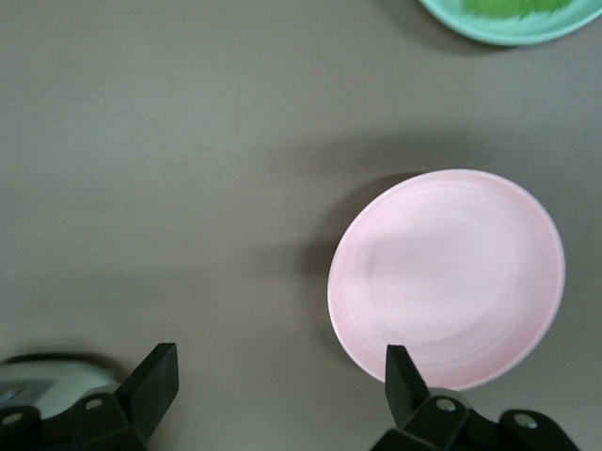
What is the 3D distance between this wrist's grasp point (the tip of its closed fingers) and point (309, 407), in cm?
22.7

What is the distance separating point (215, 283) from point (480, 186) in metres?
0.240

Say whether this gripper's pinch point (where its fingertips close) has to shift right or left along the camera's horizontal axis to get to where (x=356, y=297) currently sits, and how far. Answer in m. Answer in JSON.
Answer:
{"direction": "right", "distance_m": 0.056}

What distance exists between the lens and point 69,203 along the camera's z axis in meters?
0.306

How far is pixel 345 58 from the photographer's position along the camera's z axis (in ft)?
0.930

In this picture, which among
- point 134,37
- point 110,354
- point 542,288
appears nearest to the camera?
point 134,37

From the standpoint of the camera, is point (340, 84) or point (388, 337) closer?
point (340, 84)

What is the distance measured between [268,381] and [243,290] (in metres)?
0.097

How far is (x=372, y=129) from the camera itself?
0.297 m

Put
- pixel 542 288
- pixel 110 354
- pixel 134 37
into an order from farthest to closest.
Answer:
pixel 110 354 > pixel 542 288 > pixel 134 37

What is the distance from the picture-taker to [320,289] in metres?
0.331

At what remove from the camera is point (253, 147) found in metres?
0.298

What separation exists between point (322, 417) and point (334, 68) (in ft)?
1.066

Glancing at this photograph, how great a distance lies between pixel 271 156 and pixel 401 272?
152 mm

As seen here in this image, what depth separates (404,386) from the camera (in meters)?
0.120

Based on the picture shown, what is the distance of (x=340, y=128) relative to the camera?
296 millimetres

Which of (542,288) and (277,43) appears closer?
(277,43)

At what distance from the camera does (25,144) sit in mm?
294

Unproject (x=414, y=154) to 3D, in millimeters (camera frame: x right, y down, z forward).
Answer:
(92, -63, 303)

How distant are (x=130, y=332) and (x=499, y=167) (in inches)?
14.19

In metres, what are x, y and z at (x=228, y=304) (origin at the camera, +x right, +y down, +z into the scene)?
(-0.069, 0.069, 0.332)

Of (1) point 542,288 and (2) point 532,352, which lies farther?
(2) point 532,352

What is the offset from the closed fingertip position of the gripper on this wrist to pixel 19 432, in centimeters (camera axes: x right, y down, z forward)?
(-6.4, -0.9, -6.9)

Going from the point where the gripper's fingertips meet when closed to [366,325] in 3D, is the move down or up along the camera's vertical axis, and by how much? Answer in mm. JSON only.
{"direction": "down", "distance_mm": 25}

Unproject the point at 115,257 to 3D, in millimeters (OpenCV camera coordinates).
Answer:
(-166, 25, 319)

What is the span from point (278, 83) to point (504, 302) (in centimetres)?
27.6

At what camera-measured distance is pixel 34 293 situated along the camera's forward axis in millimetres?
325
